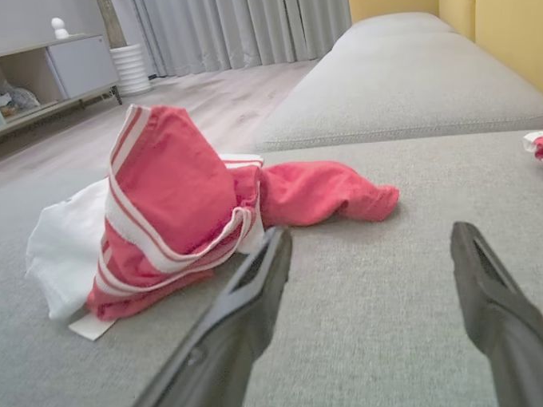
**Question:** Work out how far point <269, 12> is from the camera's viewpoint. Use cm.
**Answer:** 368.5 centimetres.

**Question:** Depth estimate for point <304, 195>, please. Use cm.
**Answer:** 30.4 centimetres.

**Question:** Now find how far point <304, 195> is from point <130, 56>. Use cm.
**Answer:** 349.8 centimetres.

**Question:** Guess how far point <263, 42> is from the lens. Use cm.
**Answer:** 382.2 centimetres.

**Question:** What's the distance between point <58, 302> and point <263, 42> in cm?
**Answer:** 387.0 centimetres.

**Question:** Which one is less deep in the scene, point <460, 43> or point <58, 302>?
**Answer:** Point <58, 302>.

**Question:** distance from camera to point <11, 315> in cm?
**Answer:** 32.0 centimetres.

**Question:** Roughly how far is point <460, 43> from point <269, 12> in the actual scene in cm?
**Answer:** 290.9 centimetres.

